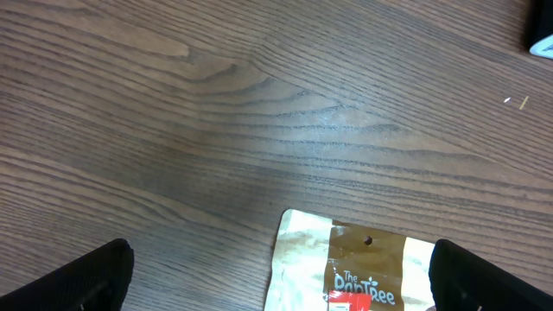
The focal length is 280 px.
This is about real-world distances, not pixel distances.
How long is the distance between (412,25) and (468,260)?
0.753 ft

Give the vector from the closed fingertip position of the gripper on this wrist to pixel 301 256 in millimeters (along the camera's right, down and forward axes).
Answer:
(22, 53, 149)

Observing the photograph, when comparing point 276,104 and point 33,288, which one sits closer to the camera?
point 33,288

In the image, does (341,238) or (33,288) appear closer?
(33,288)

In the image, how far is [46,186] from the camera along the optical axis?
0.743 ft

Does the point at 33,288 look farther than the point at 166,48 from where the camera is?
No

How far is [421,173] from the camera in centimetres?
25.3

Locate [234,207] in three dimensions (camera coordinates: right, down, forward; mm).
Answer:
(-37, 44, 240)

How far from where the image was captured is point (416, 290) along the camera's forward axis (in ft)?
0.820

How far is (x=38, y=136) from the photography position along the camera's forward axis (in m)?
0.224

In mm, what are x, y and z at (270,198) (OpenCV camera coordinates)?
(-6, 36, 242)

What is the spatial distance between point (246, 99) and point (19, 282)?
0.791 ft

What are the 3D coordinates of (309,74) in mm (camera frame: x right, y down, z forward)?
(27, -70, 238)

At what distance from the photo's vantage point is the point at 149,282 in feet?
0.781

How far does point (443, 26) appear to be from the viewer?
0.805 feet

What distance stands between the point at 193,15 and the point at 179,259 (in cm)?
20.5

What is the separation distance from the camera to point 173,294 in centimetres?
24.1

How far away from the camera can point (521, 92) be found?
0.838 ft

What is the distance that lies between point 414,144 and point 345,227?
3.81 inches

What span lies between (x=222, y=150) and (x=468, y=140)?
222mm

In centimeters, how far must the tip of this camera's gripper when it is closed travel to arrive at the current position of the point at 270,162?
14.8

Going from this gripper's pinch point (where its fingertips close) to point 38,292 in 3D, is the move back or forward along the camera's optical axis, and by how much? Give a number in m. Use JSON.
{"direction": "back", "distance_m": 0.035}

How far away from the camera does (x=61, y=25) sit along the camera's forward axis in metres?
0.220

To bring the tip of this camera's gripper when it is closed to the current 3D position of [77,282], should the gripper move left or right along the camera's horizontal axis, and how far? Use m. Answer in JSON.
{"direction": "left", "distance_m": 0.049}

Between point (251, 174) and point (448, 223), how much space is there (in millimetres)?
188
